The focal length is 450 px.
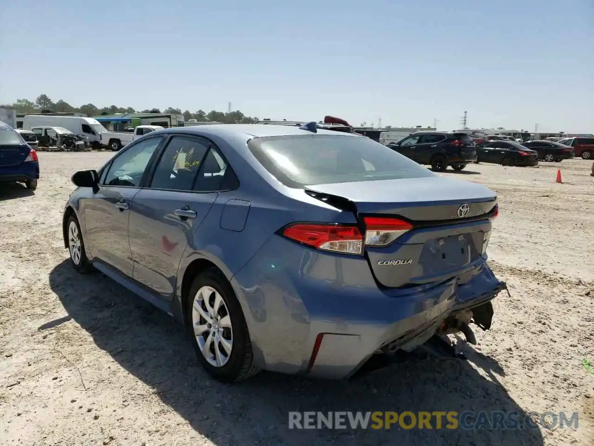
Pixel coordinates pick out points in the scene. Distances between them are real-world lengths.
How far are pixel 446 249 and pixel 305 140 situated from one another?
1276 millimetres

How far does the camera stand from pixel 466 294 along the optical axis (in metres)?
2.71

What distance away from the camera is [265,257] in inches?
94.2

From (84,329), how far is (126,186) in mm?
1213

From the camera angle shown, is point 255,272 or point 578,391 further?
point 578,391

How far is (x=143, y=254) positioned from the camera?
3469mm

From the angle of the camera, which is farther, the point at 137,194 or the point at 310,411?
the point at 137,194

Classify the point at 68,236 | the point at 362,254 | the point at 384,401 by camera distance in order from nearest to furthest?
the point at 362,254
the point at 384,401
the point at 68,236

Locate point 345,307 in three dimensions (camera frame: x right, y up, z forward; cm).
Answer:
(24, -42, 221)

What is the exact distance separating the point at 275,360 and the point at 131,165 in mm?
2401

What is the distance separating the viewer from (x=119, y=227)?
150 inches

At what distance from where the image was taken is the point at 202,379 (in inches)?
115

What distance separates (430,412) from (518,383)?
0.76 meters

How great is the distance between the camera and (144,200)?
3.47 m

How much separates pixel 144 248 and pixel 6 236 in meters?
4.25

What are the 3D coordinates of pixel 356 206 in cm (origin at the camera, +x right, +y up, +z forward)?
(29, 8, 222)

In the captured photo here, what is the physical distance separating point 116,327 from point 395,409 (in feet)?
7.51

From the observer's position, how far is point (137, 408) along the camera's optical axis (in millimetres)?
2631

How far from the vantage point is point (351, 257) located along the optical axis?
2227 mm

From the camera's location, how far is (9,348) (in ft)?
10.8

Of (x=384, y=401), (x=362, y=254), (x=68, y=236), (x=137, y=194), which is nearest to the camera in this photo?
(x=362, y=254)

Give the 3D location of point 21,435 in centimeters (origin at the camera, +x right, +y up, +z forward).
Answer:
(-147, -113, 240)

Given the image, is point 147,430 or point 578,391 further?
point 578,391
